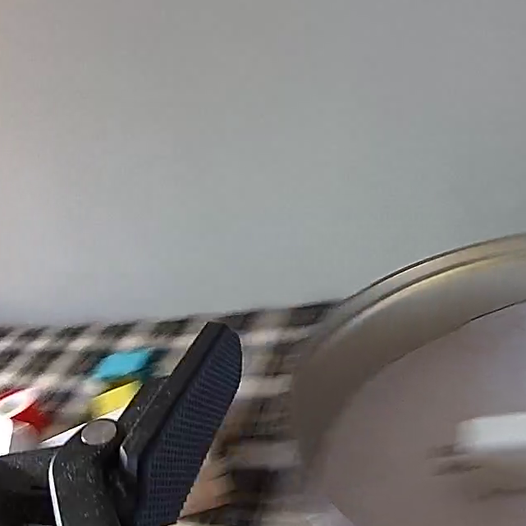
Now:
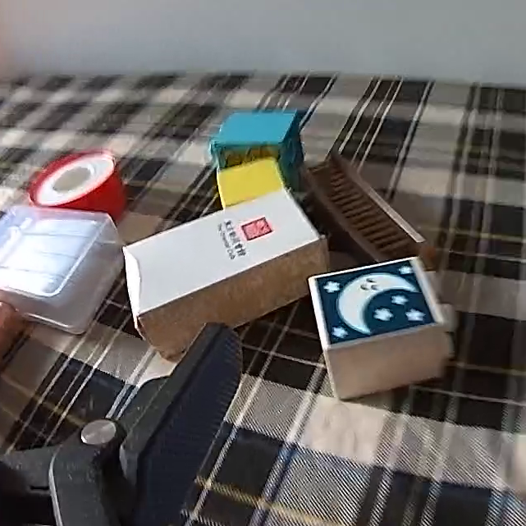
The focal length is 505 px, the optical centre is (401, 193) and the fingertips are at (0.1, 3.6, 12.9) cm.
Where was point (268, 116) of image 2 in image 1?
[136, 354]
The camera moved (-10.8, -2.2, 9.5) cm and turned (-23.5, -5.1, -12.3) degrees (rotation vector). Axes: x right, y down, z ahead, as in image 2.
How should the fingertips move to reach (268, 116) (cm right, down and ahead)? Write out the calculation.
Same point in image 1: (136, 354)
Lens distortion: too large to triangulate
Depth by eye ≈ 25.0 cm
Right of the camera ≈ -6.8 cm
Down from the camera ≈ -3.9 cm
From the fingertips = (right, down, depth) - fingertips = (-6.8, -3.9, 25.0) - (0.1, 3.6, 12.9) = (-6.9, -7.5, 12.1) cm
Between the fingers? no
